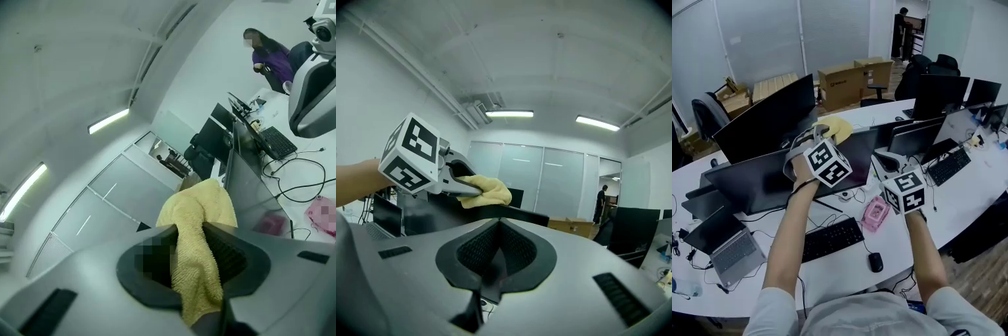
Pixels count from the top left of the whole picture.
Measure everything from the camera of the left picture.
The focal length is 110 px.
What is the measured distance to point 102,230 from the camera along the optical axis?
1.91m

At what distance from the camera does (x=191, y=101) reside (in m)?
2.90

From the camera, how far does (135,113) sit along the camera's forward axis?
395.1cm

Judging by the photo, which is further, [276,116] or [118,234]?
[118,234]

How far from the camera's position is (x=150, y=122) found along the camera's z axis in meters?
3.95

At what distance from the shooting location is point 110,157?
9.048 ft

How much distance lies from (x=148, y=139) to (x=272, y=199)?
12.184 feet

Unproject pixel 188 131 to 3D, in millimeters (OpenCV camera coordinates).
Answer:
(637, -1160, 3411)

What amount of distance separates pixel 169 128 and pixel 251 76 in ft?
9.20

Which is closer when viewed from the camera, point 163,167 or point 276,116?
point 276,116

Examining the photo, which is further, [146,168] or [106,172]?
[146,168]

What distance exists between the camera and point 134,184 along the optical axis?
2672 mm

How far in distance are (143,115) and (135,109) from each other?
1.238 ft

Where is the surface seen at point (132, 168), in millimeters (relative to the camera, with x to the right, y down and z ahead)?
(-916, -1, 2876)

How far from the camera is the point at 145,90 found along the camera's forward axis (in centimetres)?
328.7

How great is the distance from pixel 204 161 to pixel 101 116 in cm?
321.6

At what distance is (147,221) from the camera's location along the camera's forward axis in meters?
2.36

